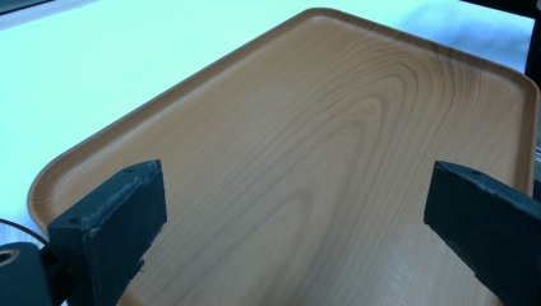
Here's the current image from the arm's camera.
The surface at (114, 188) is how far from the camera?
It's roughly 2.8 inches from the lens.
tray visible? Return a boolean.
true
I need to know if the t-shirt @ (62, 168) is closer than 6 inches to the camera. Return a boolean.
I can't tell, because I don't see any t-shirt.
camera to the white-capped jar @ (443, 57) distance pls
I don't see any white-capped jar in this image.
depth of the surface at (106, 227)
That's 2.4 inches.
